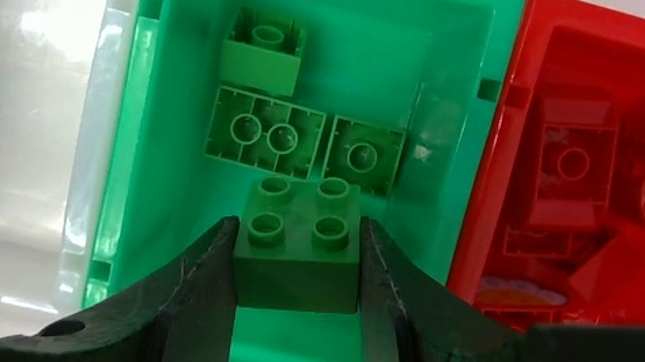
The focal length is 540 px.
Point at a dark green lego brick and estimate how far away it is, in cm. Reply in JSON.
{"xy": [298, 241], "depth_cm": 13.3}
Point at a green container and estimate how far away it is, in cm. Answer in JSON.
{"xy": [407, 51], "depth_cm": 24.6}
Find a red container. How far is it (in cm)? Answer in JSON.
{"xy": [603, 221], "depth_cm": 23.3}
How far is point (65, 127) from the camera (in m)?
0.250
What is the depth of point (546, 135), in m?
0.211
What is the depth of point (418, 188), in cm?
20.9
